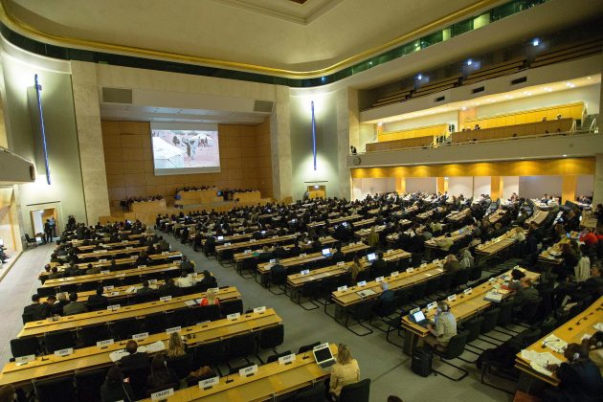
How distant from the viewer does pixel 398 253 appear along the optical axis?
10.6m

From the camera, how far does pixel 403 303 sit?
782cm

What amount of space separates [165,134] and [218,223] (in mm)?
15091

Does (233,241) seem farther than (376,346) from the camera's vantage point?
Yes

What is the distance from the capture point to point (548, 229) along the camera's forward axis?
1340 centimetres

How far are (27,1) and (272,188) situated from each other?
20.1 m

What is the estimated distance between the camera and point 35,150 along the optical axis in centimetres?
1997

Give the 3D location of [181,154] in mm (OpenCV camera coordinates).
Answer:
(-10436, -4033, 29109)

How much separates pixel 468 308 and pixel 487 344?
80 cm

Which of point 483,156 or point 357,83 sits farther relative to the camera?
point 357,83

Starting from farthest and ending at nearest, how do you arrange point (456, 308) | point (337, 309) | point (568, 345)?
point (337, 309) → point (456, 308) → point (568, 345)

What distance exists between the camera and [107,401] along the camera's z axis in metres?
4.32

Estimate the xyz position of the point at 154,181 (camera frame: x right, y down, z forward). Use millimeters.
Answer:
(-12669, -1692, 28891)

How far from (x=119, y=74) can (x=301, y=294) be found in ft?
69.5

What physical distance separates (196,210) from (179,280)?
18.8m

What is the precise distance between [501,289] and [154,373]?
22.6ft

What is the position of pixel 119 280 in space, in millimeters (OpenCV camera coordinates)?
(-5242, 2298, 9633)

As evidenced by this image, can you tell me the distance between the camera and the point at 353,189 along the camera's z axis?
29.2 m

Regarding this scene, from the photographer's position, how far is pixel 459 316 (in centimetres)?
627

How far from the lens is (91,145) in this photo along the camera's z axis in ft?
70.7

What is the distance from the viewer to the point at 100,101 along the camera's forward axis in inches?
888

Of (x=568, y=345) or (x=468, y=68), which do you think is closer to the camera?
(x=568, y=345)

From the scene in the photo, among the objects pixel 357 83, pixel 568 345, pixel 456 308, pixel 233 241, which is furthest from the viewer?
pixel 357 83
